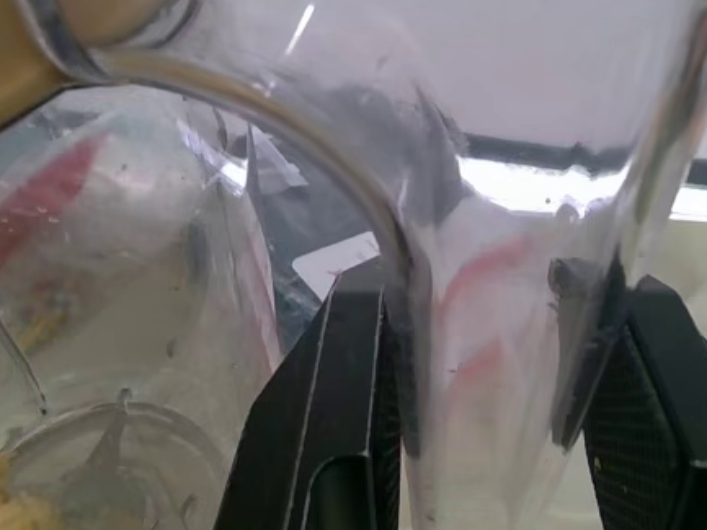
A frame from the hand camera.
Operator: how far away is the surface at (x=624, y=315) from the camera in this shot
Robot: approx. 72 mm
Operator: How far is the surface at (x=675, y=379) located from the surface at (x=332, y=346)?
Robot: approx. 35 mm
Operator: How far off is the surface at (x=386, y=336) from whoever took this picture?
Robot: approx. 73 mm
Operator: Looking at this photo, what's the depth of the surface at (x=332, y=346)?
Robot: approx. 69 mm
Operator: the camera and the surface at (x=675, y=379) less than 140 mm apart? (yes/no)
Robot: yes
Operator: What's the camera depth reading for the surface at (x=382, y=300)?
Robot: approx. 71 mm
